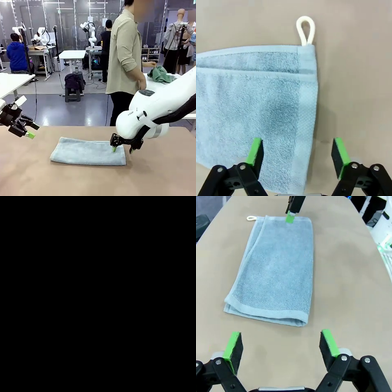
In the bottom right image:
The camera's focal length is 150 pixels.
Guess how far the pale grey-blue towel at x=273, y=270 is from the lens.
13.9 in
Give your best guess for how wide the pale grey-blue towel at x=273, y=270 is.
6.9 in
